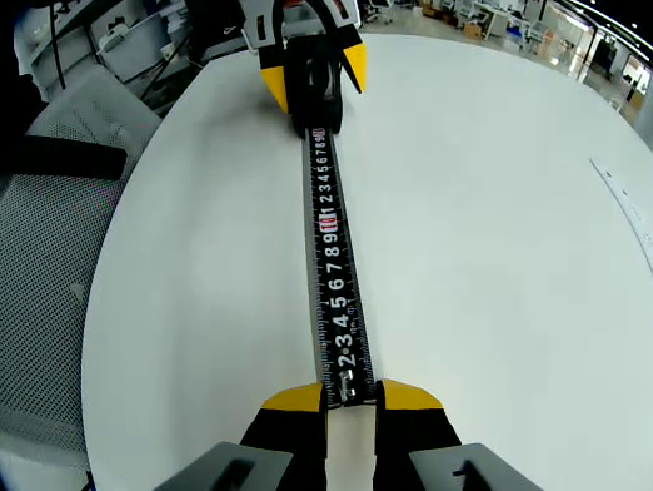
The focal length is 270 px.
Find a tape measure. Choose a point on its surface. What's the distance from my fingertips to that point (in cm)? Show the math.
Where the fingertips would meet: pixel (361, 373), depth: about 12.5 cm
Tape measure: pixel (347, 375), depth: about 11.5 cm
Ahead = object depth - fingertip depth = 11.5 - 12.5 = -1.0 cm
Right of the fingertips: about -0.7 cm
Down from the fingertips: about -0.4 cm
Straight-line distance = sqrt(ahead^2 + right^2 + down^2) = sqrt((-1.0)^2 + (-0.7)^2 + (-0.4)^2) = 1.3 cm
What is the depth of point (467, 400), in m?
0.122
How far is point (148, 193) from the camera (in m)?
0.196
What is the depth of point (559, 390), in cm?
11.8
